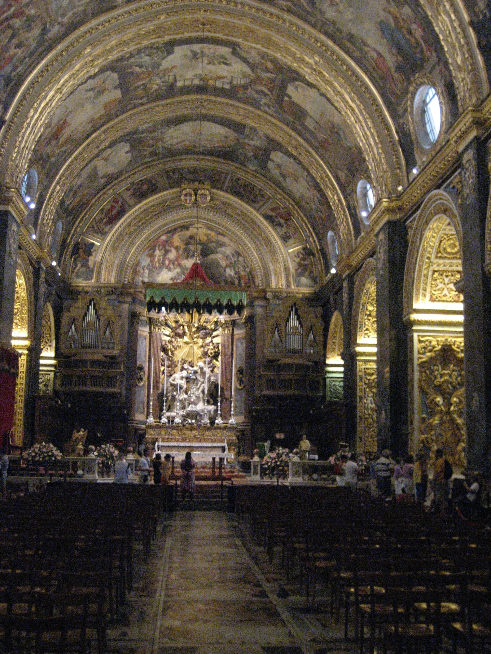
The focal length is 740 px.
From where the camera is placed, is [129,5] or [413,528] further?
[129,5]

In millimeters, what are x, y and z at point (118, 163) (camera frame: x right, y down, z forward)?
(-4775, -6140, 27875)

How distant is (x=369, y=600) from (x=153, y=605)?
8.58 feet

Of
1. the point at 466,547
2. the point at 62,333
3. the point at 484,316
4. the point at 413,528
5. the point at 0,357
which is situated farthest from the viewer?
the point at 62,333

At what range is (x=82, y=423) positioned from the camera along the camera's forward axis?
2867 cm

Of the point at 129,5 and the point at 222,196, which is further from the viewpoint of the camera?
the point at 222,196

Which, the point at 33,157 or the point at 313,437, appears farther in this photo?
the point at 313,437

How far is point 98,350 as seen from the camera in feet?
90.4

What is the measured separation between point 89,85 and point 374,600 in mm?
20160

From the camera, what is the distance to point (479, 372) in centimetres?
1451

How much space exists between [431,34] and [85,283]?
56.9ft

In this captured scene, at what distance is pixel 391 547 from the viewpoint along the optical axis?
6.63 m

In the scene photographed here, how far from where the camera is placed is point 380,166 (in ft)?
69.0

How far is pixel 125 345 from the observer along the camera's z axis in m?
30.0

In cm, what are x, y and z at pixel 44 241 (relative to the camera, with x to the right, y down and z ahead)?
(-675, -287, 2492)

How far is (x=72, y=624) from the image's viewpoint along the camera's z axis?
445cm

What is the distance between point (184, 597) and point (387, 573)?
126 inches

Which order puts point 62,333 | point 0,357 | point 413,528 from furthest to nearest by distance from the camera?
point 62,333 > point 0,357 > point 413,528

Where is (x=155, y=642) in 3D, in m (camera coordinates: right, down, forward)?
(-0.75, 2.61, 6.13)

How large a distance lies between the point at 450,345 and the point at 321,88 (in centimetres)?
851

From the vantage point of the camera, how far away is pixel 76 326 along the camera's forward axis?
27297mm

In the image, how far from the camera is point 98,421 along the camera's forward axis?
28719 millimetres

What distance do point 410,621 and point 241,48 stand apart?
19.9m
